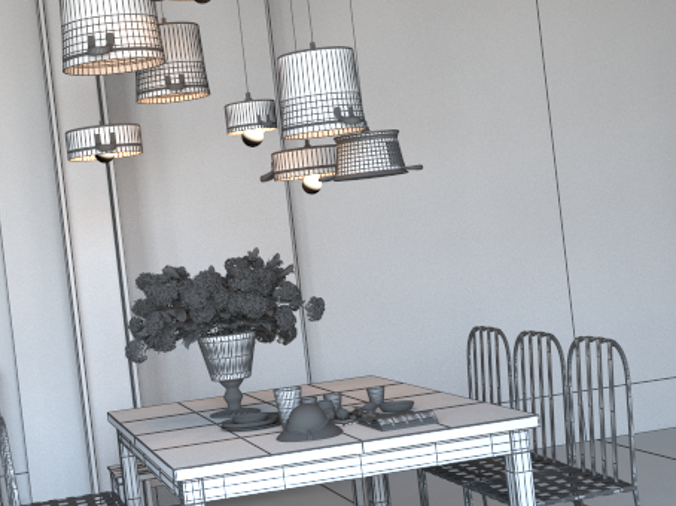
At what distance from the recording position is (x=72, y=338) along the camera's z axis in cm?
731

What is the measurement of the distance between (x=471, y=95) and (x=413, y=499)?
101 inches

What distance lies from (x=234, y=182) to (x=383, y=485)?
228cm

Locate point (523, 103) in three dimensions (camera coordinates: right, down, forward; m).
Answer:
(1.14, -0.93, 8.30)

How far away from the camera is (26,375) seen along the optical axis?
7.23 m

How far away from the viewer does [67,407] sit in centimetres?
729

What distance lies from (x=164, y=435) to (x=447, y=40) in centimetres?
406

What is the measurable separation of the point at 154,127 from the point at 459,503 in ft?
8.78

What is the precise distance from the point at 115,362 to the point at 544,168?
304 cm

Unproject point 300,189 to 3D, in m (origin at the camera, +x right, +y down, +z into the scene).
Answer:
(-0.23, -0.38, 7.88)

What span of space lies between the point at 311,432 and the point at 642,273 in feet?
15.0

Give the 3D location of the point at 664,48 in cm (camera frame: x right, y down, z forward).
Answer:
(207, -130, 858)

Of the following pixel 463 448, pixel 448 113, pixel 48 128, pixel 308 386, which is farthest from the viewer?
pixel 448 113

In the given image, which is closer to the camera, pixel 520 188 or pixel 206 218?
pixel 206 218

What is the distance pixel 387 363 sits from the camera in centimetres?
801

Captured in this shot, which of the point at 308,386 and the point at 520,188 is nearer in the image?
the point at 308,386

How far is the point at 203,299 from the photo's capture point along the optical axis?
494 centimetres

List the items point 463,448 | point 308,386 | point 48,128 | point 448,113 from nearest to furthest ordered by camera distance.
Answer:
point 463,448 → point 308,386 → point 48,128 → point 448,113

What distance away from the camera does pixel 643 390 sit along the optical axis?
8.50 meters

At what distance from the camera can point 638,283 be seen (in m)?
8.50

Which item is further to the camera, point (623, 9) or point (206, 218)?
point (623, 9)

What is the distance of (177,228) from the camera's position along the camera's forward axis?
7490 millimetres

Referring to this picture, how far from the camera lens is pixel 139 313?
17.2 ft
